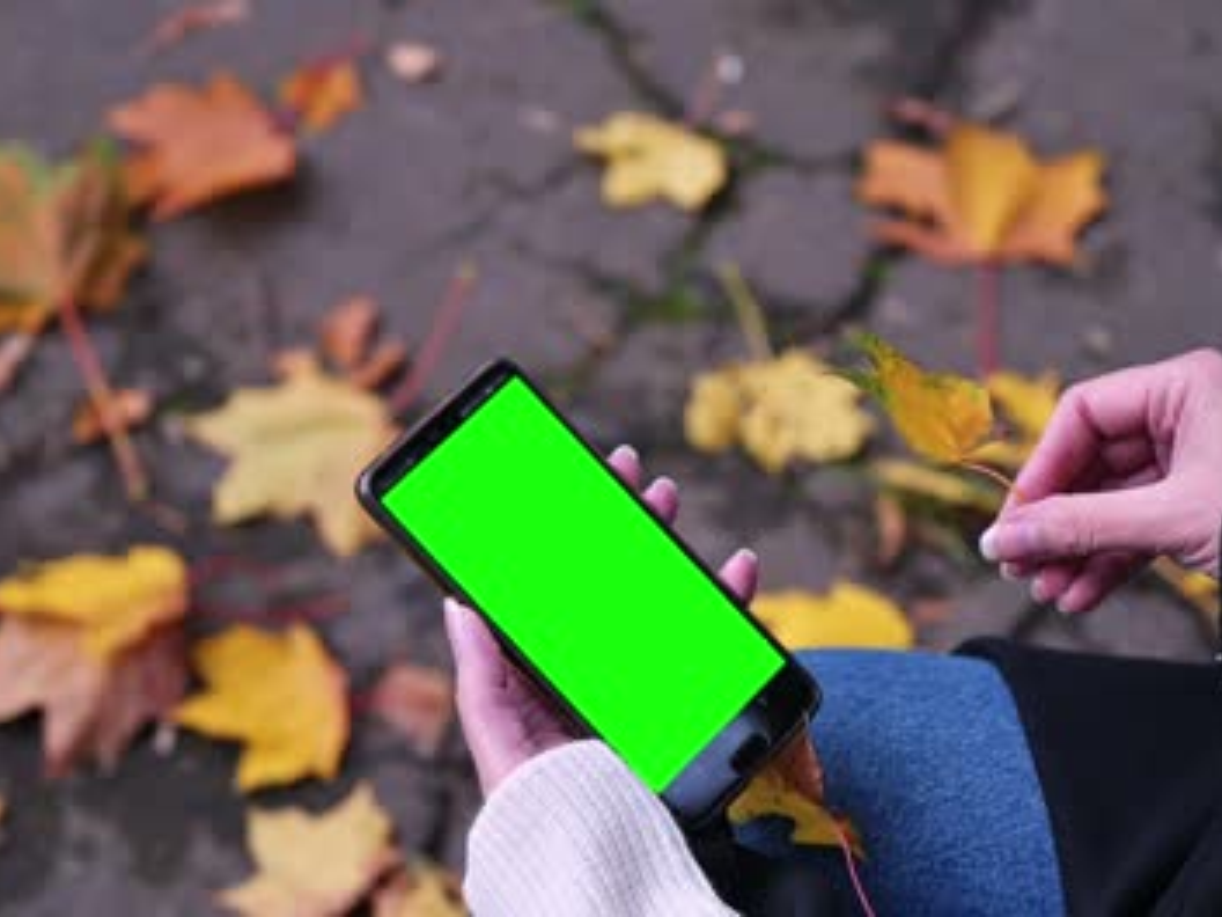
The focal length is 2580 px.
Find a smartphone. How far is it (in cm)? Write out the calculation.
Pixel: (588, 592)
Edge pixels: (421, 422), (762, 762)
Apparent span = √((762 - 421)² + (762 - 422)²) = 482 px
Real span ≈ 14.0 cm
Distance = focal length × real span / apparent span = 2580 × 14.0 / 482 = 74.9 cm
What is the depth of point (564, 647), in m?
0.744
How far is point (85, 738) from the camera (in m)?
0.897
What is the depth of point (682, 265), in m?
1.020
